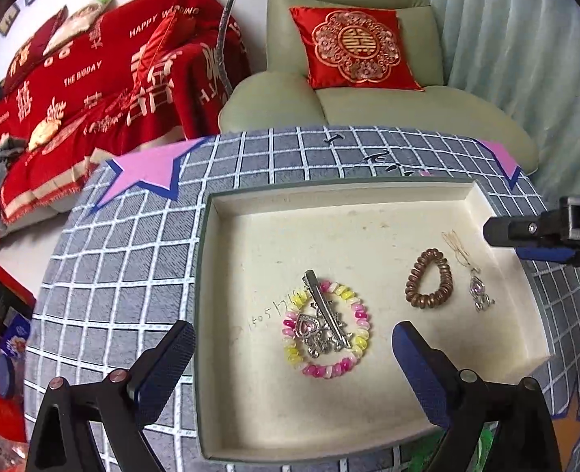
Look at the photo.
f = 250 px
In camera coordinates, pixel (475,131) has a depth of 537 millimeters.
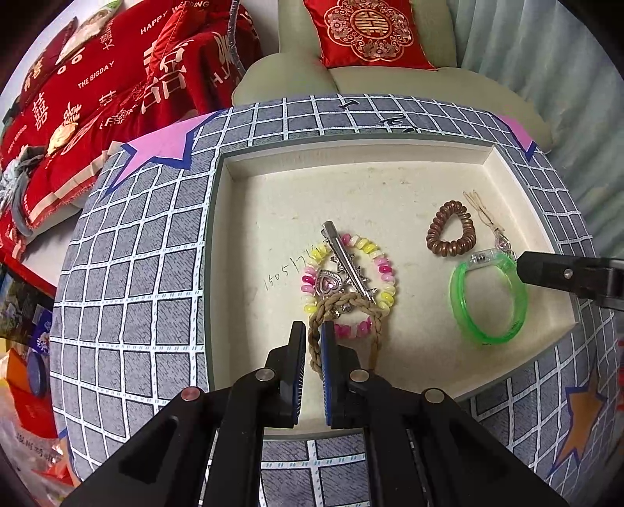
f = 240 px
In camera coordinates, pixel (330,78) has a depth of 520 millimeters.
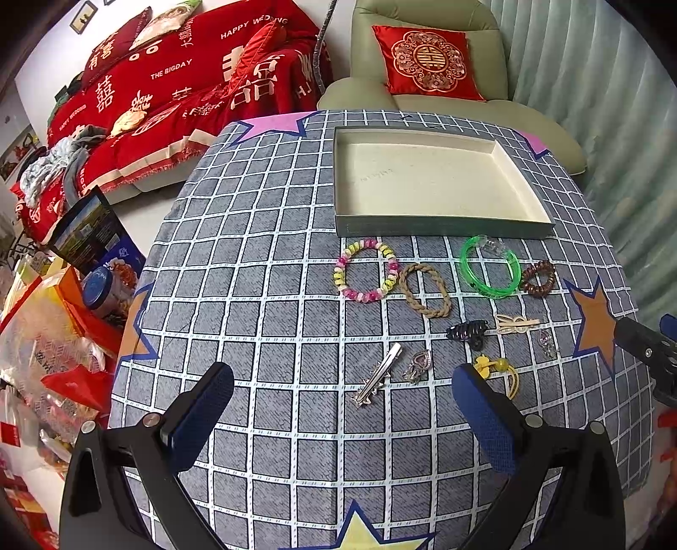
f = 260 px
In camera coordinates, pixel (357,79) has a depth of 708 millimeters.
